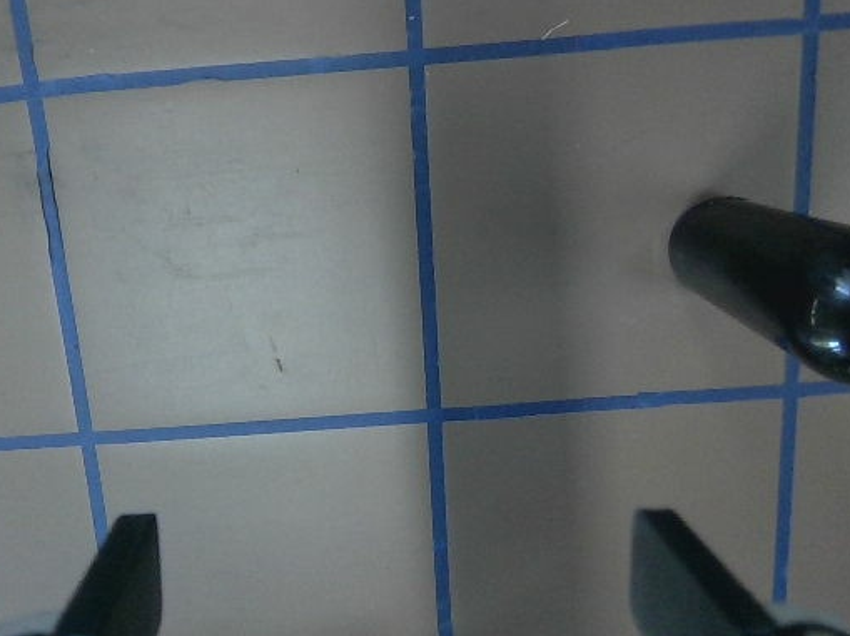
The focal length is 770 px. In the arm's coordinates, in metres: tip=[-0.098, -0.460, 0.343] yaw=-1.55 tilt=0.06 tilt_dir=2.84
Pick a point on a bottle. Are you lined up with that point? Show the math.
Bottle: pixel (780, 269)
Spot straight below the gripper: (362, 250)
Offset right in the image ≈ 0.207 m
Offset up in the image ≈ 0.006 m (measured in the arm's xy plane; from this camera angle, the point appears below the landing spot)
Image right, in the arm's axes = (cos(yaw), sin(yaw)) = (cos(-1.55), sin(-1.55)) = (0.021, -1.000)
Image up, in the arm's axes = (-sin(yaw), cos(yaw)) = (1.000, 0.021)
Move = offset right × image right + offset up × image up = 0.207 × (0.021, -1.000) + 0.006 × (1.000, 0.021) = (0.010, -0.207) m
Goal = tip + move = (-0.098, -0.460) + (0.010, -0.207) = (-0.088, -0.667) m
Distance to move = √(0.010² + (-0.207)²) = 0.207 m
Lined up (within 0.02 m)? 0.207 ≥ 0.02, so no
